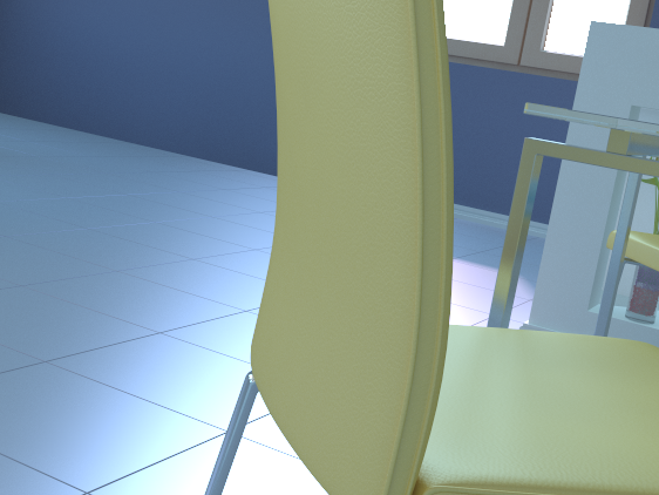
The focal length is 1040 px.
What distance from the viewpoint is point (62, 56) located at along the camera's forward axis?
5936mm

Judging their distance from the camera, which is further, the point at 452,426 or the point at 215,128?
the point at 215,128

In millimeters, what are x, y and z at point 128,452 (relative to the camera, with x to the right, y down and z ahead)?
(-292, 297, 1505)

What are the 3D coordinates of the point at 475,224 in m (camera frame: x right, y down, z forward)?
(0.66, -0.11, 4.84)

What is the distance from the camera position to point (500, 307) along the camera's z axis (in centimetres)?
115

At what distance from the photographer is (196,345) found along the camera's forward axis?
210cm

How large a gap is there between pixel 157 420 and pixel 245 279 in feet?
3.80

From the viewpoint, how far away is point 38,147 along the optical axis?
4.84 m

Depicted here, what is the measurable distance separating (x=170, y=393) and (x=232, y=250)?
1403mm

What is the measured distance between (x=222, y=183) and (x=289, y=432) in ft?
13.2

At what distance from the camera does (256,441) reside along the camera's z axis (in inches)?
64.8

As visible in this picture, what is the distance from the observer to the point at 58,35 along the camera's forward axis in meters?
5.94

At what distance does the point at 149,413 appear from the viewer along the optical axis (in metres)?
1.68

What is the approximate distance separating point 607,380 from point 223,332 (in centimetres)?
143

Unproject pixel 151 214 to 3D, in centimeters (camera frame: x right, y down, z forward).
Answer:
(-61, -11, 355)

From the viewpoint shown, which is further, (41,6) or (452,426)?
(41,6)

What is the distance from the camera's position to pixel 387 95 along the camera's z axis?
0.58 m

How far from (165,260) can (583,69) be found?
3.91 ft

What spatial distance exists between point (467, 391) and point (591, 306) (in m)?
1.86

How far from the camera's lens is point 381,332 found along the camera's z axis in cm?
61

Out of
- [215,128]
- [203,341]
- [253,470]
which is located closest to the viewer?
[253,470]

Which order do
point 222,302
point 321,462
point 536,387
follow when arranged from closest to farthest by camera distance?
point 321,462
point 536,387
point 222,302

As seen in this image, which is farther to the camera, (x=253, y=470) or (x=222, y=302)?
(x=222, y=302)
